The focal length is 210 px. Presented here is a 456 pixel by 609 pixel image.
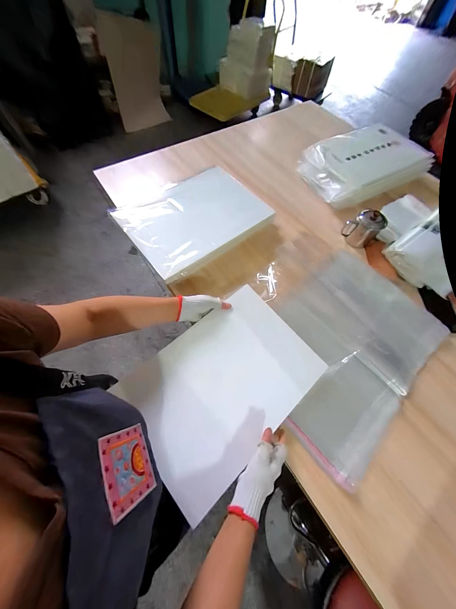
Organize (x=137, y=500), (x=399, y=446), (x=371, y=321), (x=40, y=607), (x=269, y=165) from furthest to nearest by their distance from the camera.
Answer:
(x=269, y=165) > (x=371, y=321) > (x=399, y=446) > (x=137, y=500) > (x=40, y=607)

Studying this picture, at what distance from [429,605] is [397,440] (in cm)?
26.8

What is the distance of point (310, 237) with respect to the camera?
72.1 centimetres

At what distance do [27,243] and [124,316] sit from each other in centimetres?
186.3

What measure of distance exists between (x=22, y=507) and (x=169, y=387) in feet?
1.143

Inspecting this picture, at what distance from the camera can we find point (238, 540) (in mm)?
326

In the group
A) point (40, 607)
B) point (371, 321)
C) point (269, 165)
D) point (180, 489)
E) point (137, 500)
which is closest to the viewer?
point (40, 607)

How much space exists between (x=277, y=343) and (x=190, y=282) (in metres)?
0.315

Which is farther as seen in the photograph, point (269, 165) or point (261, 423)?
point (269, 165)

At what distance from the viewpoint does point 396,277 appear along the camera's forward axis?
25.46 inches

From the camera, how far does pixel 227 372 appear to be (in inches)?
20.44

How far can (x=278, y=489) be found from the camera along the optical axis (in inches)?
43.77

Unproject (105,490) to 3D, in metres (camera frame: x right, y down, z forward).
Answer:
(-0.127, 0.192, 0.219)

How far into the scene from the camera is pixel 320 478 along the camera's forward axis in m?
0.469

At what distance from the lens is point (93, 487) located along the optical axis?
8.13 inches

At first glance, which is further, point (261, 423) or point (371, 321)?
point (371, 321)

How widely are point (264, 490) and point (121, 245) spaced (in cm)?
185.6

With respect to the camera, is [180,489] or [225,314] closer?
[180,489]

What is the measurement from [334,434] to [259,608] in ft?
3.757

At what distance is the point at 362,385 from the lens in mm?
519

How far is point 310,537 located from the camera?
3.016 feet

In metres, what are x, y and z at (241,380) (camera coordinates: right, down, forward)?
(0.034, 0.184, 0.508)

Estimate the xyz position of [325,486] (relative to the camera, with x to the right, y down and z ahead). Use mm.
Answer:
(212, 396, 459)
